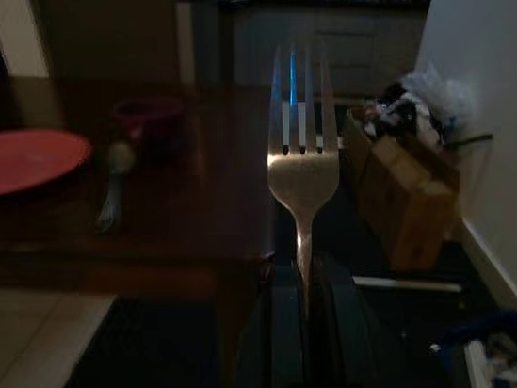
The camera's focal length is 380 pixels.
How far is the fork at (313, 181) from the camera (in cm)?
11.9
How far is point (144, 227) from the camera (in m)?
0.390
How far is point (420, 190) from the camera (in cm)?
117.4
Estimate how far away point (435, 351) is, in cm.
104.1
